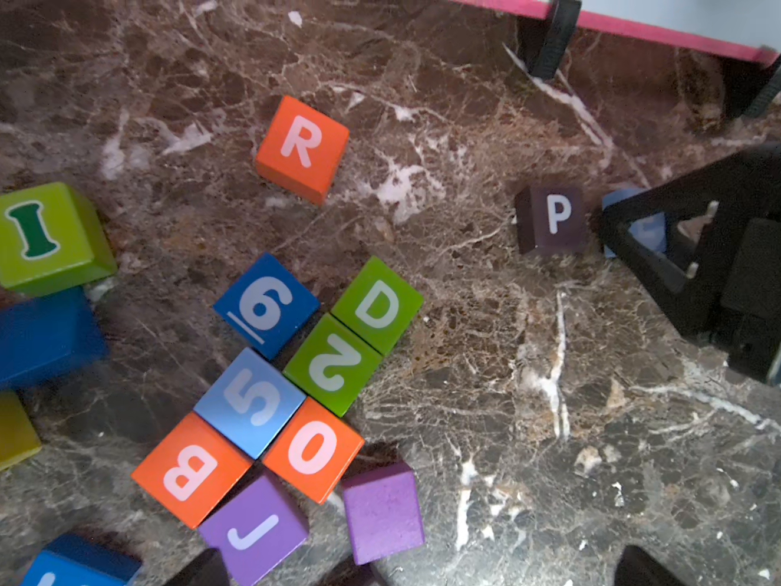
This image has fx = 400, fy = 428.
Is the end effector positioned to the right of the blue block located at (266, 305)? Answer in JSON. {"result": true}
For the gripper to distance itself from the plain purple cube located at (379, 494), does it need to move left or right? Answer in JSON. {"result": "right"}
Relative to the photo, should the blue block located at (266, 305) be pushed down or up so it arrives at the plain purple cube located at (379, 494)? Answer in JSON. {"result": "down"}
